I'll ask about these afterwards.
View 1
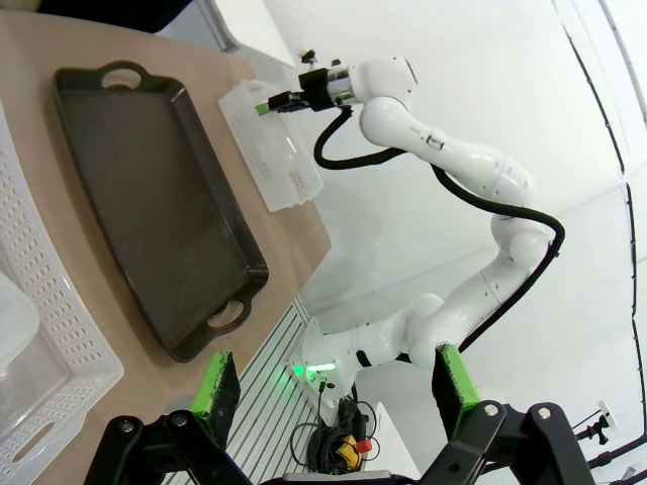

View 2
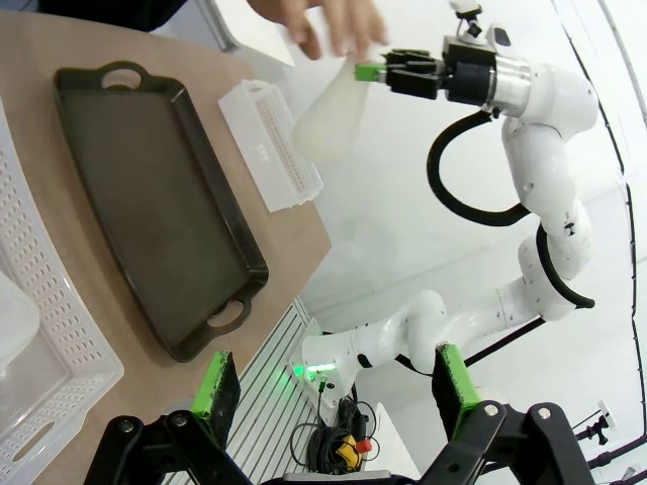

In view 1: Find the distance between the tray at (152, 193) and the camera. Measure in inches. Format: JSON {"answer_in": 18}
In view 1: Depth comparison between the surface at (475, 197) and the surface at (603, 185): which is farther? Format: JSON {"answer": "surface at (603, 185)"}
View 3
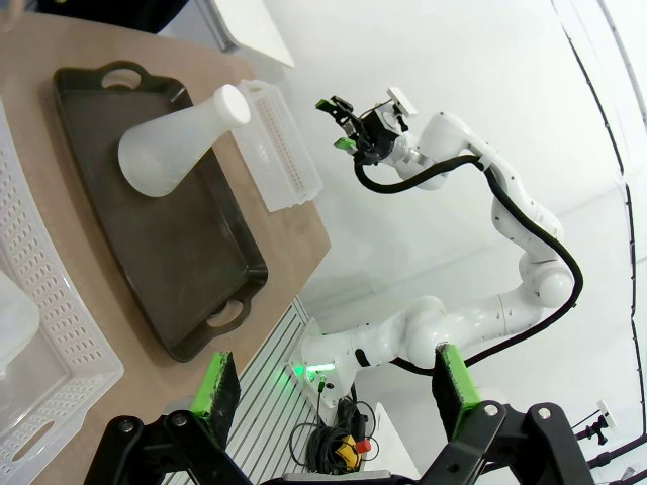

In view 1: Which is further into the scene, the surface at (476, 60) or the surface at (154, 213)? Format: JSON {"answer": "surface at (476, 60)"}
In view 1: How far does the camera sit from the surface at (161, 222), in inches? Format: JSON {"answer_in": 18}
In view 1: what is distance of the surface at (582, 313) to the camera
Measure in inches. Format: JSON {"answer_in": 64}
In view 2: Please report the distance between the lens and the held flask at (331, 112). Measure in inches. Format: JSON {"answer_in": 18}
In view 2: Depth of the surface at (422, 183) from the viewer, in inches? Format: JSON {"answer_in": 67}
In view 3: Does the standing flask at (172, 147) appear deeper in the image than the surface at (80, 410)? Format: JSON {"answer": true}
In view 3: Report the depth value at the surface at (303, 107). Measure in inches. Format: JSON {"answer_in": 63}
